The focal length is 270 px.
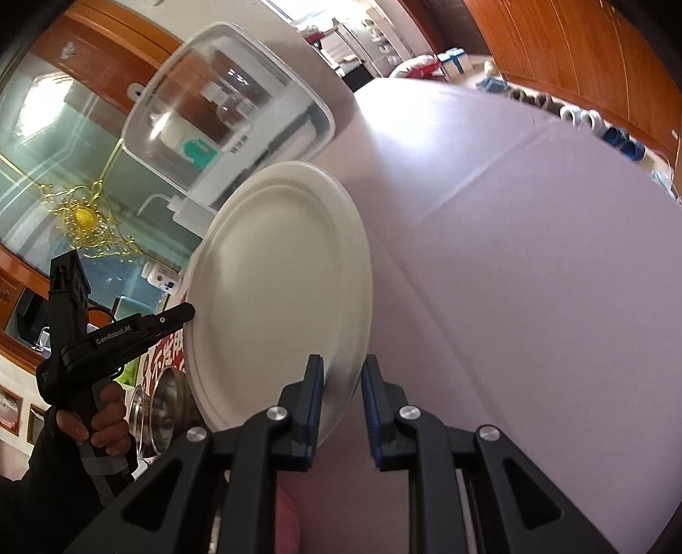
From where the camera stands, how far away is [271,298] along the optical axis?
0.609ft

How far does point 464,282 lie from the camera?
0.156m

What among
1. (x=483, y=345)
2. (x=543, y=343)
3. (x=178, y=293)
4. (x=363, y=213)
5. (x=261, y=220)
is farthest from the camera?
(x=178, y=293)

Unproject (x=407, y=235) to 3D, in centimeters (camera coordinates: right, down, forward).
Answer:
(5.2, -3.3, 20.3)

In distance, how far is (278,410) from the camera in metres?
0.075

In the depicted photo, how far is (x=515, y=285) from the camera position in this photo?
13.3cm

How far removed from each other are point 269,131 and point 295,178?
212 millimetres

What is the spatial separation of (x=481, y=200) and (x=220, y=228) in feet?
0.771

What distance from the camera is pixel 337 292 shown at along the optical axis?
14.7 cm

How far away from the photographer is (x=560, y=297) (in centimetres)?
11.1

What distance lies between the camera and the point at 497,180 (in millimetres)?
172

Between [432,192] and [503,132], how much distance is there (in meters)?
0.102

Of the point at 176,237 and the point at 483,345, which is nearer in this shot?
the point at 483,345

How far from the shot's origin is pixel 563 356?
0.098 m

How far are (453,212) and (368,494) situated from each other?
20.7cm

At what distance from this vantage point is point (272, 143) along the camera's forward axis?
340 millimetres

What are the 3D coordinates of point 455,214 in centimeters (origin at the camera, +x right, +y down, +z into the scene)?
(8.6, -4.9, 18.4)

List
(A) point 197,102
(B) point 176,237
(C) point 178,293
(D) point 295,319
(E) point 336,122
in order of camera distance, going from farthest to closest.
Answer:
(B) point 176,237
(C) point 178,293
(E) point 336,122
(A) point 197,102
(D) point 295,319

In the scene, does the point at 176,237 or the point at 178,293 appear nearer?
the point at 178,293

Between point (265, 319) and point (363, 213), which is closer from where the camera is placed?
point (265, 319)

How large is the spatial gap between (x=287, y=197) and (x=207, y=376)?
0.573 feet

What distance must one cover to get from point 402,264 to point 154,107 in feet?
1.446

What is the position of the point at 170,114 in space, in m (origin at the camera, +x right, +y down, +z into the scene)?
(-0.267, -0.262, 0.294)
